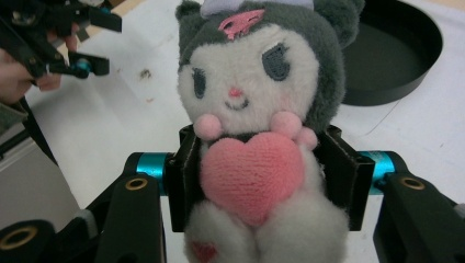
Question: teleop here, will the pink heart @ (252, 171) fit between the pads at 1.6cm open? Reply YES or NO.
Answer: NO

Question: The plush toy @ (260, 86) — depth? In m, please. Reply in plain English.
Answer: The distance between the lens and the plush toy @ (260, 86) is 0.077m.

